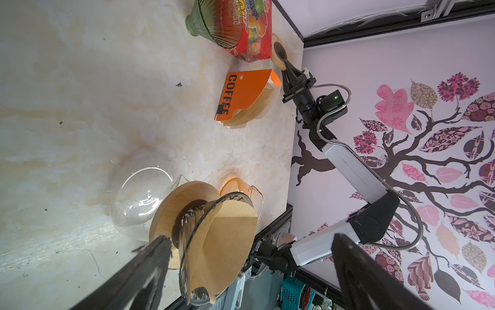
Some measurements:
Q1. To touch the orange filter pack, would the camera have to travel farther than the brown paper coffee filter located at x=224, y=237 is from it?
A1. yes

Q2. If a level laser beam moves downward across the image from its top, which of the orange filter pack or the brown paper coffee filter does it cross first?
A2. the orange filter pack

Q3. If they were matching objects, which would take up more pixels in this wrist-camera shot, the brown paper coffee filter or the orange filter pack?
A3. the brown paper coffee filter

